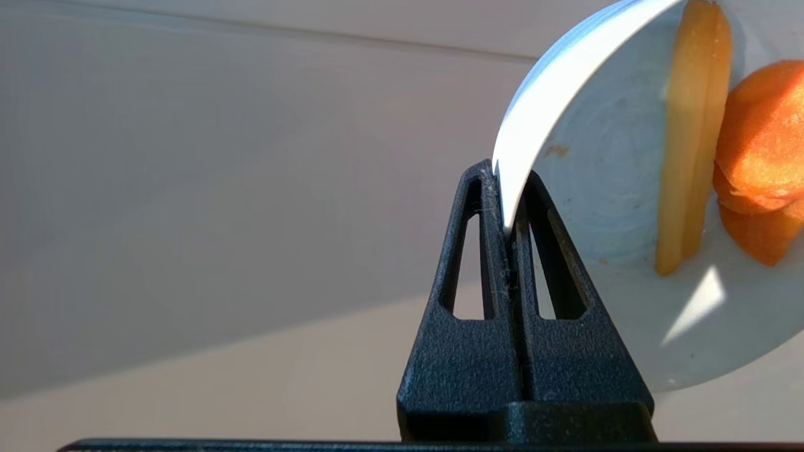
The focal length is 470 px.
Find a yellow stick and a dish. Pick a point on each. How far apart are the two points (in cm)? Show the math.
Yellow stick: at (692, 136), depth: about 13.3 cm
Dish: at (608, 173), depth: about 16.1 cm
Difference across the image: about 1.8 cm
Depth difference = 16.1 - 13.3 = 2.8 cm
Straight-line distance = sqrt(difference across the image^2 + depth difference^2) = sqrt(1.8^2 + 2.8^2) = 3.3 cm
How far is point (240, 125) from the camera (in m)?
0.284
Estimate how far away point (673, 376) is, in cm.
15.7
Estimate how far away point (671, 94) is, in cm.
13.5
